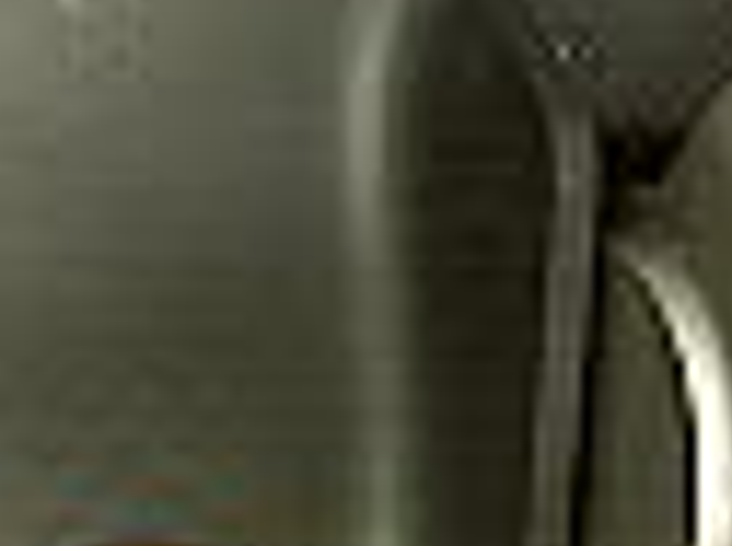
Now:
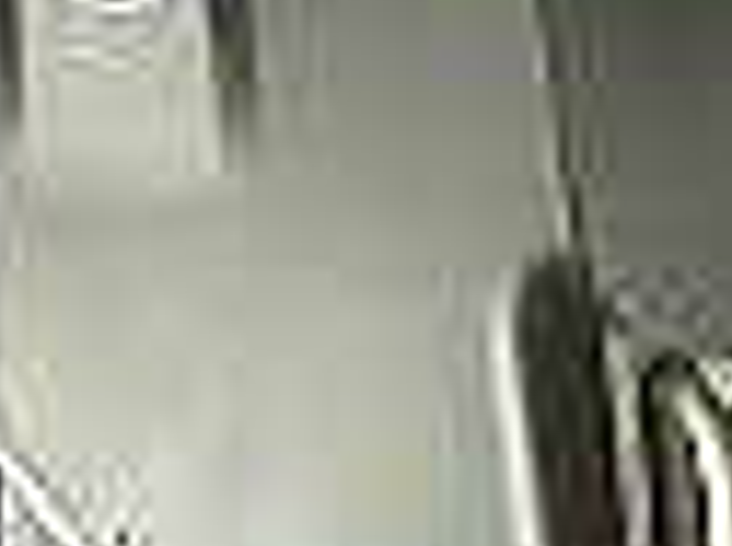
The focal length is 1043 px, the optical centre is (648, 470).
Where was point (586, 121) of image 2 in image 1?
out of view
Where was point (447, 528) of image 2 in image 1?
[240, 436]
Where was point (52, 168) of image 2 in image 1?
out of view
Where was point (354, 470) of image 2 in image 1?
[74, 324]
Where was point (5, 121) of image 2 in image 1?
out of view
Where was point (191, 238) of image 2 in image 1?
out of view
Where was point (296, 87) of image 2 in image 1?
out of view
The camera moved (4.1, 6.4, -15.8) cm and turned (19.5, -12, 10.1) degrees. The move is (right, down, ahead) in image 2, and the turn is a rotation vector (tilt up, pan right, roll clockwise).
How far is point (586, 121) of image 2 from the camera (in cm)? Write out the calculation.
Same point in image 1: out of view, so can't triangulate
Depth by eye ≈ 49.8 cm
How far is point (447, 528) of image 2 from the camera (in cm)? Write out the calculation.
Same point in image 1: (240, 436)
Lens distortion: small
Without the rotation = (240, 436) rotated by (-19.5, 12, -10.1) degrees = (493, 847)
Parallax in y = 847 - 528 = 319 px
Pixels from centre = 847 - 470 = 377 px
Depth = (focal length * move down - pixels from centre * move ahead) / parallax = (1043 * 6.4 - 377 * (-15.8)) / 319 = (6675.2 - (-5956.6)) / 319 = 12631.8 / 319 = 39.6 cm
